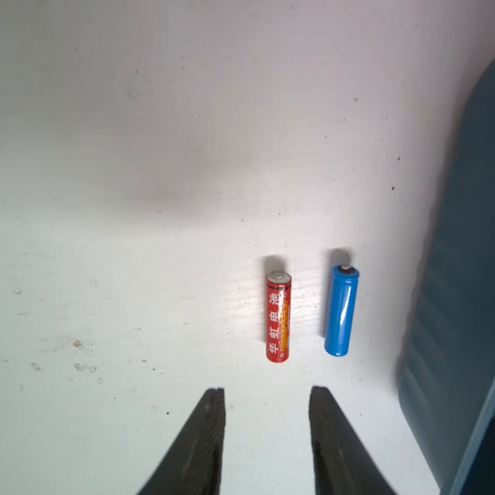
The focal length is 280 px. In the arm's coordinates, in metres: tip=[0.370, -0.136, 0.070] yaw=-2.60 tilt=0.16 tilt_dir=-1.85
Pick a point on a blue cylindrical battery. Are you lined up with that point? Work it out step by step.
Blue cylindrical battery: pixel (344, 272)
Spot straight below the gripper: (258, 301)
Error right in the picture ~ 0.044 m
Error up in the picture ~ 0.018 m
Picture right, in the arm's axes = (cos(yaw), sin(yaw)) = (cos(-2.60), sin(-2.60)) = (-0.857, -0.516)
Picture up, in the arm's axes = (-sin(yaw), cos(yaw)) = (0.516, -0.857)
Move = error right * picture right + error up * picture up = 0.044 * (-0.857, -0.516) + 0.018 * (0.516, -0.857) = (-0.028, -0.038) m
Goal = tip + move = (0.370, -0.136) + (-0.028, -0.038) = (0.342, -0.174) m
Length of the move = sqrt((-0.028)**2 + (-0.038)**2) = 0.047 m
Lined up (within 0.02 m)? 0.047 >= 0.02, so no
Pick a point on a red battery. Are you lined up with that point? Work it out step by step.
Red battery: pixel (278, 279)
Spot straight below the gripper: (258, 301)
Error right in the picture ~ 0.010 m
Error up in the picture ~ 0.017 m
Picture right, in the arm's axes = (cos(yaw), sin(yaw)) = (cos(-2.60), sin(-2.60)) = (-0.857, -0.516)
Picture up, in the arm's axes = (-sin(yaw), cos(yaw)) = (0.516, -0.857)
Move = error right * picture right + error up * picture up = 0.010 * (-0.857, -0.516) + 0.017 * (0.516, -0.857) = (0.000, -0.020) m
Goal = tip + move = (0.370, -0.136) + (0.000, -0.020) = (0.370, -0.156) m
Length of the move = sqrt(0.000**2 + (-0.020)**2) = 0.02000 m
Lined up (within 0.02 m)? 0.02000 >= 0.02, so no
